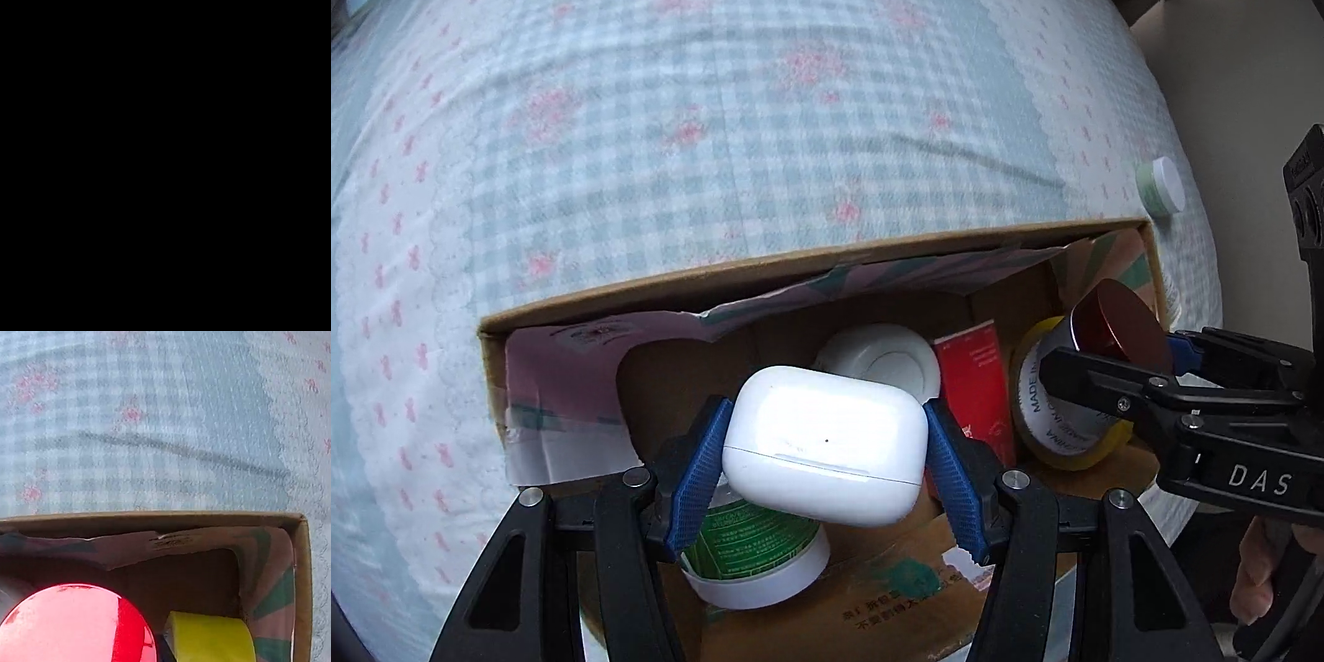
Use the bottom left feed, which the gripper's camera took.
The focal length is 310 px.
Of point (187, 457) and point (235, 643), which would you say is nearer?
point (235, 643)

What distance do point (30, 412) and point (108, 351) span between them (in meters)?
0.089

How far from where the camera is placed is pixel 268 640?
14.7 cm

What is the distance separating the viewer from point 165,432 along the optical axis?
231 mm

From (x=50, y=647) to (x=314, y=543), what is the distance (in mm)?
218

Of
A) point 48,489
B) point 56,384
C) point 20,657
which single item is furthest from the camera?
point 56,384

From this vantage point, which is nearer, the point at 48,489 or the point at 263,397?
the point at 48,489

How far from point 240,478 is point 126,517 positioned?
0.438 ft

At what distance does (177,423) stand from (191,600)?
0.131m

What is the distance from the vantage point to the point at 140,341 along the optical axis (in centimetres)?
25.2

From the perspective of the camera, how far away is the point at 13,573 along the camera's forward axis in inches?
7.67

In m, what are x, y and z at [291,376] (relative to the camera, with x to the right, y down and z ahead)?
(0.124, -0.116, 0.254)

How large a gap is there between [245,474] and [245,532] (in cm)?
9.6

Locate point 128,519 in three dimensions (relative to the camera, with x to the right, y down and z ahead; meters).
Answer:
(-0.015, 0.009, 0.121)

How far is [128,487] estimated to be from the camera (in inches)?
8.73

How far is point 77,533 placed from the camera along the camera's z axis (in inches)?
4.97

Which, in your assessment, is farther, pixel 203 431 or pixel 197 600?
pixel 203 431

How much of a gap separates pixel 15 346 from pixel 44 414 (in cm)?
9.4

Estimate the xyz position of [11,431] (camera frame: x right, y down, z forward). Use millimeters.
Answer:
(-122, -60, 226)

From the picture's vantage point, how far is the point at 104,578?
200 mm

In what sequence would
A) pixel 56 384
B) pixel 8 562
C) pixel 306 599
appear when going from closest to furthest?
pixel 306 599, pixel 8 562, pixel 56 384

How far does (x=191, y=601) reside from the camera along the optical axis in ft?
0.664

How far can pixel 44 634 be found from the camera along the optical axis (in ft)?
0.233
